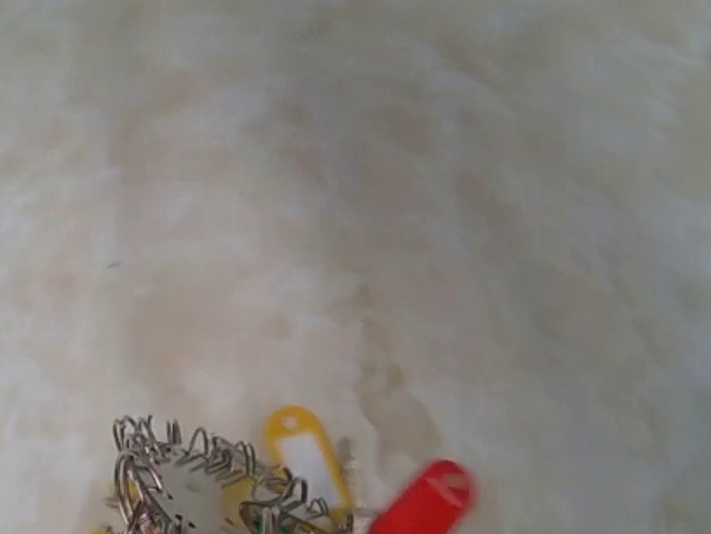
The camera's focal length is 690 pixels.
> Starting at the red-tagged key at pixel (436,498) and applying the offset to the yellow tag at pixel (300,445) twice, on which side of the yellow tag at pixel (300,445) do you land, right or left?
Left
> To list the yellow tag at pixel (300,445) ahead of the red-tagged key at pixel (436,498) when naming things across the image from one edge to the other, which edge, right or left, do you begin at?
Left
